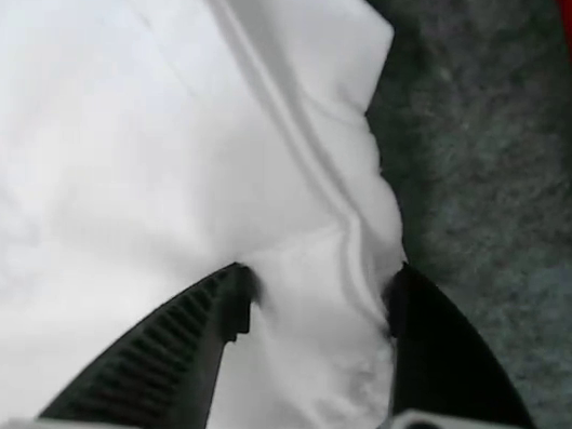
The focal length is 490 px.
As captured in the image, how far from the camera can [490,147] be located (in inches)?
3.98

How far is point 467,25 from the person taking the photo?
9.2 centimetres

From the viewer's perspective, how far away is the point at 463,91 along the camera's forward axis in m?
0.097

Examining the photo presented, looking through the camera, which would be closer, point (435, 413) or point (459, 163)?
point (435, 413)

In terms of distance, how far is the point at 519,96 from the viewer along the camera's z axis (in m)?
0.096

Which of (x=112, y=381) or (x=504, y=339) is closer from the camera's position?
(x=112, y=381)

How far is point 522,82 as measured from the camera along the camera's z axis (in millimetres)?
95

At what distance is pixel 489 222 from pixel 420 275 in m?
0.019

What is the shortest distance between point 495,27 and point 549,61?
12 millimetres

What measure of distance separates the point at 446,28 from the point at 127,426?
3.51 inches

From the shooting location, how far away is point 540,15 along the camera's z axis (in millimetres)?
90

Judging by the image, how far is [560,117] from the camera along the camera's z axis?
0.320 ft

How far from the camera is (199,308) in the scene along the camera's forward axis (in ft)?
0.351

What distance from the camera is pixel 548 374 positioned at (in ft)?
0.410

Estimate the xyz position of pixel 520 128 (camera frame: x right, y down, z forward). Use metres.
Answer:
(0.047, -0.017, 0.099)

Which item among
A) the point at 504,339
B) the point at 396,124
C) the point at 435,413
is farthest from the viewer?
the point at 504,339

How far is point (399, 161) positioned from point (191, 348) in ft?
0.188

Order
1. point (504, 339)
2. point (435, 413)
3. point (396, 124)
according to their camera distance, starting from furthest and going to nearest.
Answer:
point (504, 339)
point (396, 124)
point (435, 413)

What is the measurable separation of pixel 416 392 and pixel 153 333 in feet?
0.169

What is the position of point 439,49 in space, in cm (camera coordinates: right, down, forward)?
(2.9, -3.1, 9.4)

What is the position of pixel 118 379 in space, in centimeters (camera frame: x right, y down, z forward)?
(-3.0, 2.9, 8.7)

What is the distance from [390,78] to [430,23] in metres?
0.012
